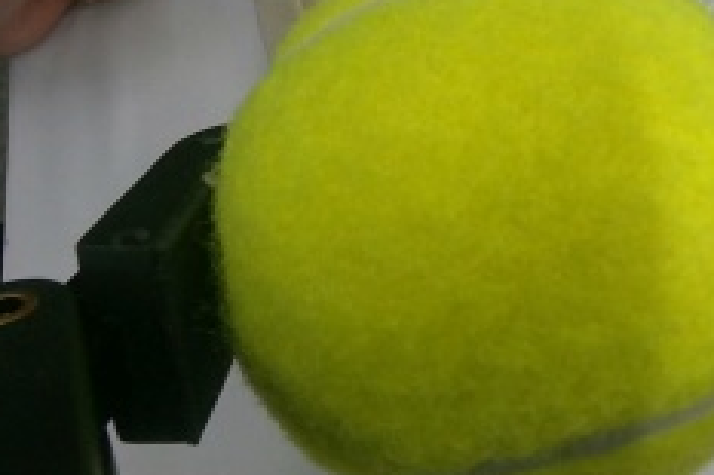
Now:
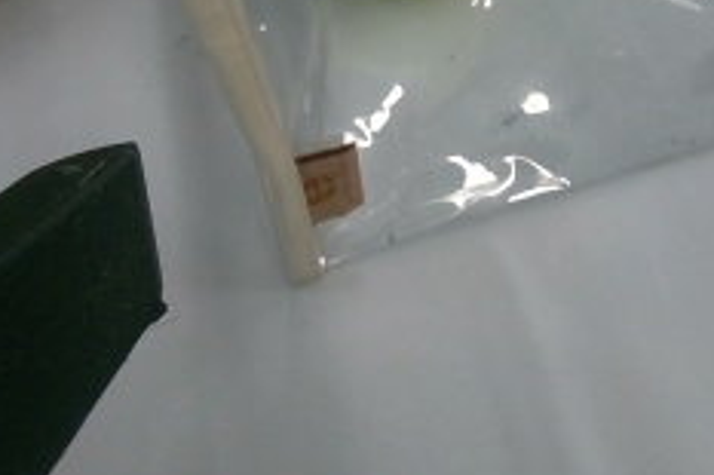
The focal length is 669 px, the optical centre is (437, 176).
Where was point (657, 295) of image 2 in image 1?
hidden
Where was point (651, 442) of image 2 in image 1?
out of view
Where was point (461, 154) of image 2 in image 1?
hidden
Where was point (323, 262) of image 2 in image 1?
hidden
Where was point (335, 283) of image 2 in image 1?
hidden
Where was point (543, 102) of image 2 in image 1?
hidden
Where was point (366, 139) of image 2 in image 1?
hidden
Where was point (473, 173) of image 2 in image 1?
hidden
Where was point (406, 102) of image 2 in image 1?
hidden
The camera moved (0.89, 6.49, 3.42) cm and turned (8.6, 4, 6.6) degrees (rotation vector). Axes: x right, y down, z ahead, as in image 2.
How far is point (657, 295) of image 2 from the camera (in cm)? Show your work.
In image 1: hidden, so can't triangulate
Depth ≈ 21.1 cm
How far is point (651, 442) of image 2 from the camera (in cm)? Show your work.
In image 1: out of view, so can't triangulate
Depth ≈ 19.1 cm
